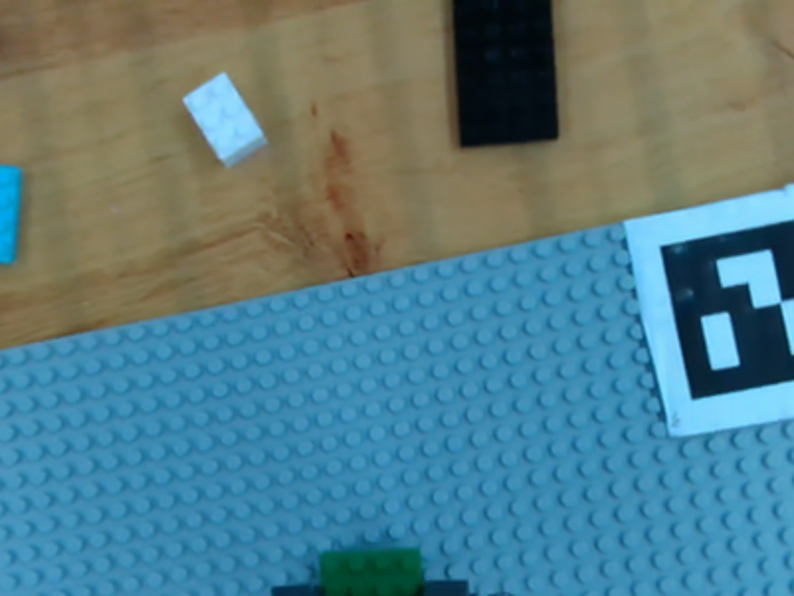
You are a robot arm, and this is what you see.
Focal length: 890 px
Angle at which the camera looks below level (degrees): 82°
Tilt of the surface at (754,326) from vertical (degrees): 90°
